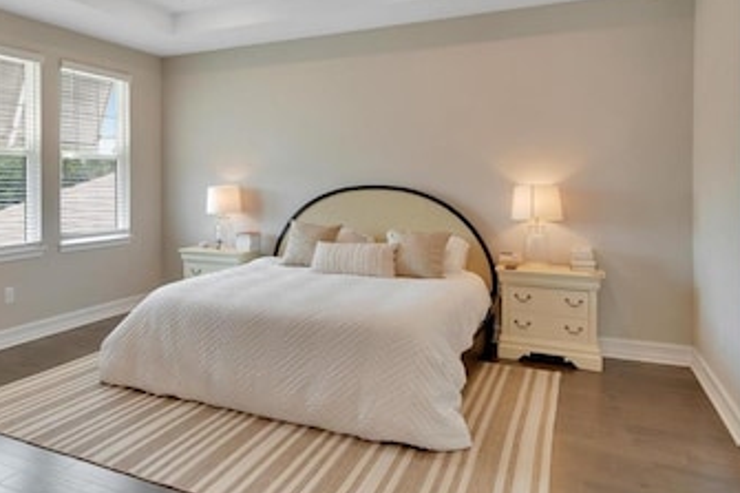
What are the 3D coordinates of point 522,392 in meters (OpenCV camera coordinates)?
(0.84, 0.82, 3.70)

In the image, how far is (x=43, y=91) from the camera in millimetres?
4117

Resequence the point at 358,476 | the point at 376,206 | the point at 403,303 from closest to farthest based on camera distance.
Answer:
the point at 358,476 → the point at 403,303 → the point at 376,206

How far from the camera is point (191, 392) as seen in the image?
3185mm

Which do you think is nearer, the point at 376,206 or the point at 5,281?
the point at 5,281

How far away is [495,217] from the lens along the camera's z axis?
466 cm

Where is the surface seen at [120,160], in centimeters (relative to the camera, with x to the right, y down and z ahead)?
(-239, -82, 508)

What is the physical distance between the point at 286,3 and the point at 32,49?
206 centimetres

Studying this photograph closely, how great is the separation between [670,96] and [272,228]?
3.23 m

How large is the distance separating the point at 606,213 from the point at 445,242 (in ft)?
3.81

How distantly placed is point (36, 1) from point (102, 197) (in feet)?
6.30

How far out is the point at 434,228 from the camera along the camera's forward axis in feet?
15.5

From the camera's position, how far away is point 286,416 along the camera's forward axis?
119 inches

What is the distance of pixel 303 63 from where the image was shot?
16.3 ft

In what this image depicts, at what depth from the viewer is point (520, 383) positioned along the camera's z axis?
386 cm

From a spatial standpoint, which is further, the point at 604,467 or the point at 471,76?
the point at 471,76

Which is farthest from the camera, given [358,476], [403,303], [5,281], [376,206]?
[376,206]

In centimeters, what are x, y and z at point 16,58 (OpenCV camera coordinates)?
(-272, -144, 387)

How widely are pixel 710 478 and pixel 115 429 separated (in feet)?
8.66

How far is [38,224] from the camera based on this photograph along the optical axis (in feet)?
14.0

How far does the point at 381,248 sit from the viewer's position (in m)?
4.15

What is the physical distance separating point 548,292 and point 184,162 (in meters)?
3.51

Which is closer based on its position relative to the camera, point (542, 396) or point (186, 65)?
point (542, 396)
